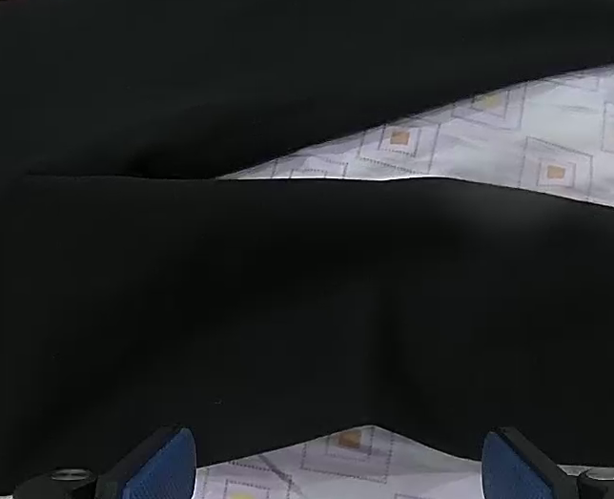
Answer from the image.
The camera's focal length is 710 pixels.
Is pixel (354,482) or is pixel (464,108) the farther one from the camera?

pixel (464,108)

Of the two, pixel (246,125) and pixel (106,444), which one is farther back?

pixel (246,125)

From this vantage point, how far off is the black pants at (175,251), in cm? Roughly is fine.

34

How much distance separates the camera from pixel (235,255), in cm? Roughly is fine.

34

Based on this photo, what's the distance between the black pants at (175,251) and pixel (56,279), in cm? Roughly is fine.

6

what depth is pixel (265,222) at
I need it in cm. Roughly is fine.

34

